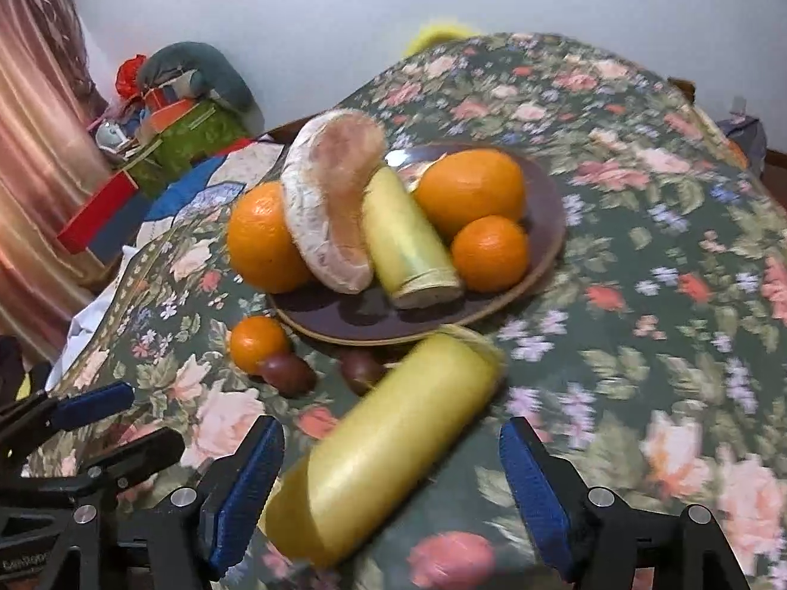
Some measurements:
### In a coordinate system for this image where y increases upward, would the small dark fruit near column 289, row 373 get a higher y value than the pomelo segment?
no

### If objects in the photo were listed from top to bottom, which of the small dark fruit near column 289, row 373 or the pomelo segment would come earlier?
the pomelo segment

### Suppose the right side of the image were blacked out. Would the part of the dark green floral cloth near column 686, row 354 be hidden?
yes

